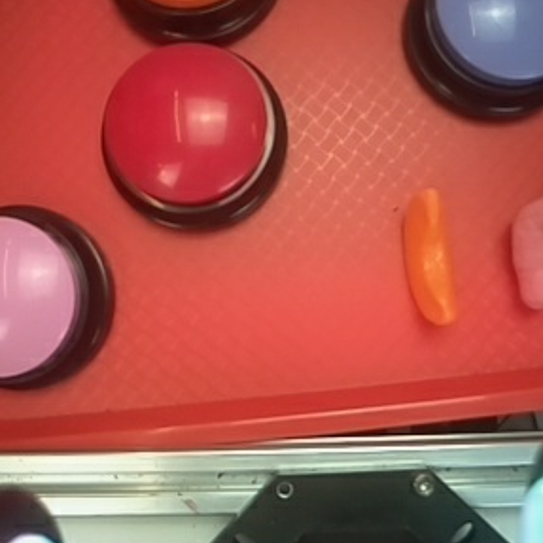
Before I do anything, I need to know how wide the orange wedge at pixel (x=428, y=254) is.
0.8 inches
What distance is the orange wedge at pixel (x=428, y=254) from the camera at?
11.1 inches
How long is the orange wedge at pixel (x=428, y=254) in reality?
2.3 inches
